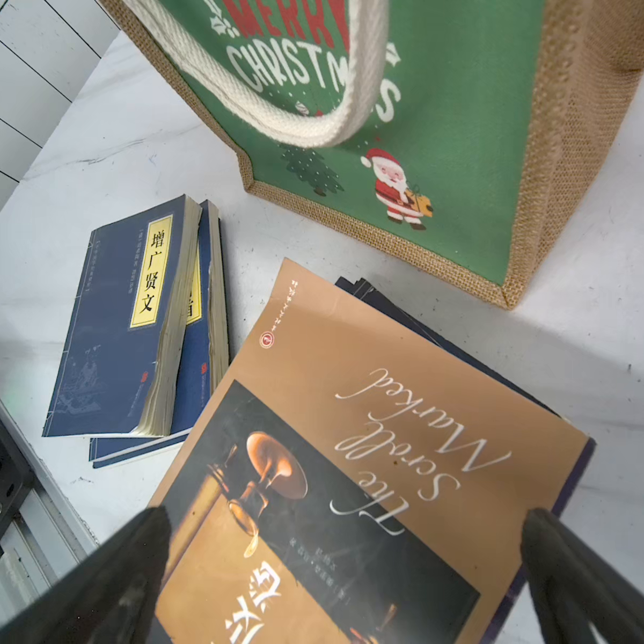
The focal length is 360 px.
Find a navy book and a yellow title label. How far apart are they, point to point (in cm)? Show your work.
Navy book: at (120, 354), depth ≈ 28.4 cm
Yellow title label: at (160, 229), depth ≈ 30.9 cm
Gap in the image plane ≈ 10.0 cm
Depth gap = 30.9 − 28.4 = 2.5 cm
Straight-line distance = √(gap in the image plane² + depth gap²) = √(10.0² + 2.5²) = 10.3 cm
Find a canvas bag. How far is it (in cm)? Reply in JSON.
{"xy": [424, 124], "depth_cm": 15.8}
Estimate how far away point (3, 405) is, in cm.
37.5
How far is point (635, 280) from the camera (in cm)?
20.4
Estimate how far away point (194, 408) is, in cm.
25.8
